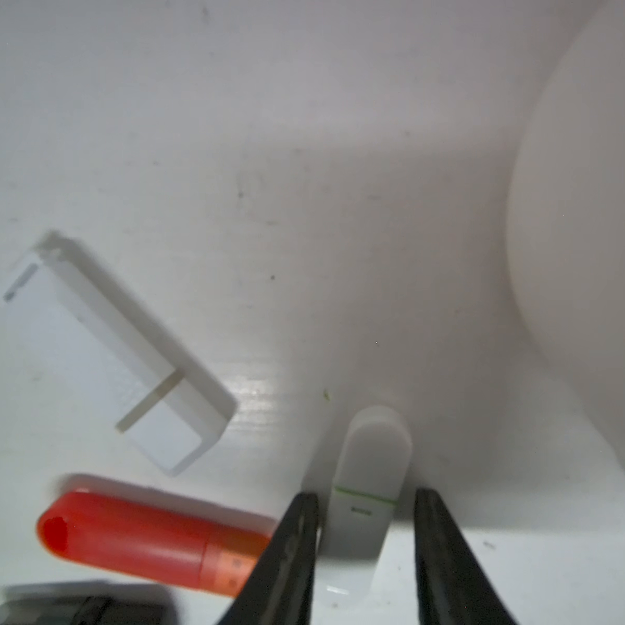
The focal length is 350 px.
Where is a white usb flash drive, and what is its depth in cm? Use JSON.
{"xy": [373, 460], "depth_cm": 8.4}
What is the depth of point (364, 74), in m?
0.064
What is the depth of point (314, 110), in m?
0.066
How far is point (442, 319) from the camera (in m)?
0.078
